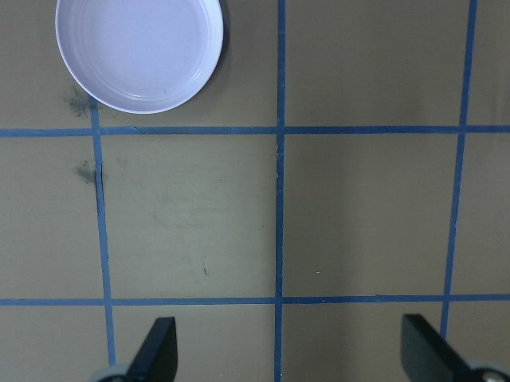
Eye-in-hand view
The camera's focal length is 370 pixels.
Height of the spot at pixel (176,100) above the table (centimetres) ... 1.9
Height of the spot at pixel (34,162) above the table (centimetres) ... 0.0
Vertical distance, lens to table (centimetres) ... 49.2
